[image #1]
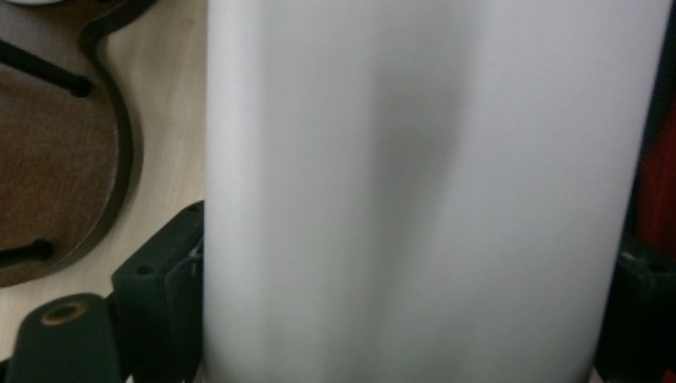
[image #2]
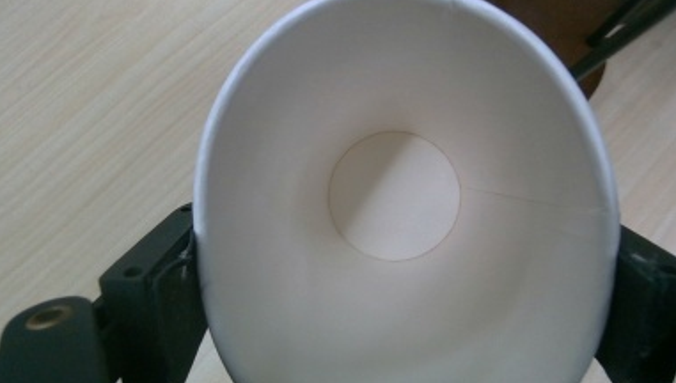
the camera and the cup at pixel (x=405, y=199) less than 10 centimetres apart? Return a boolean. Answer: false
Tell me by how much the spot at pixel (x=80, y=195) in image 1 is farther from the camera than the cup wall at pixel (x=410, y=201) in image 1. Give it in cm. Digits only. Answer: 9.5
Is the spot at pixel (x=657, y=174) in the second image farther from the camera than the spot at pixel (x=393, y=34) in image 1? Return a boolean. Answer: true
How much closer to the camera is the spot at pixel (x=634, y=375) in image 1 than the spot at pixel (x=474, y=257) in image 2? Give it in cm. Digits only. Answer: 4.7
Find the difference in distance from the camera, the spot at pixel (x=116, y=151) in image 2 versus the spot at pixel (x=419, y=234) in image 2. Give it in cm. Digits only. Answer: 8.5
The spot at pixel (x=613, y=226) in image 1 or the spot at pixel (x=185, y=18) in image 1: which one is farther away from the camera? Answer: spot at pixel (x=185, y=18) in image 1
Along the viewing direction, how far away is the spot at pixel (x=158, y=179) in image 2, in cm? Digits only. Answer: 22.8
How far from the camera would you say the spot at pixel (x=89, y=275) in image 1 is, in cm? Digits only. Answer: 16.1
